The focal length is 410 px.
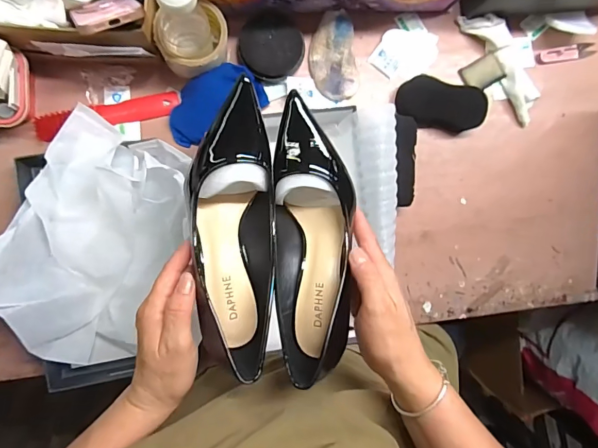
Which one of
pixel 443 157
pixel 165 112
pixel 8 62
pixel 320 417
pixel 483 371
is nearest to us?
pixel 320 417

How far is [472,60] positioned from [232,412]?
586mm

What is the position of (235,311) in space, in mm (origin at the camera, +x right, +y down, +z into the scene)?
(-56, 76, 368)

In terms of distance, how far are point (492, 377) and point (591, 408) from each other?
279 mm

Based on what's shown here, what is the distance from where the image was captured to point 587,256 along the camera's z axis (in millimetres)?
668

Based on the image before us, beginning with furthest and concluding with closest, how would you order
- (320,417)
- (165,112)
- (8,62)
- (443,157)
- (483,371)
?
1. (483,371)
2. (443,157)
3. (165,112)
4. (8,62)
5. (320,417)

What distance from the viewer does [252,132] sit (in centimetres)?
35.9

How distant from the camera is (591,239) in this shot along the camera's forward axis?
2.193 ft

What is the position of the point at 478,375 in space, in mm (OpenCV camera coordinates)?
(474, 396, 1146)

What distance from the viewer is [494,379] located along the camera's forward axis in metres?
1.087

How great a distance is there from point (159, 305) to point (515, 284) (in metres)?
0.534

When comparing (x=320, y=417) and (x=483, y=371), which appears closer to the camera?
(x=320, y=417)

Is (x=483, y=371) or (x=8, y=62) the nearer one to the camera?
(x=8, y=62)

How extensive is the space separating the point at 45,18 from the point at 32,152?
185 millimetres

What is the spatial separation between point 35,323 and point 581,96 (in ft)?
2.740

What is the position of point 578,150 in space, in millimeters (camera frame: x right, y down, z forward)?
(438, -118, 657)

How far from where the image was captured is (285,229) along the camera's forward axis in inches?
15.32

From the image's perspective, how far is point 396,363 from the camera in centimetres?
34.9

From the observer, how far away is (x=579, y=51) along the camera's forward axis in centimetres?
64.4

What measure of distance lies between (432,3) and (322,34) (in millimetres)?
161

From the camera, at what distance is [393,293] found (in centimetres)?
35.5

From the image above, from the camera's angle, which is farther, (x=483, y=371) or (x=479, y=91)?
(x=483, y=371)

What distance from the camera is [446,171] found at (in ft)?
2.056
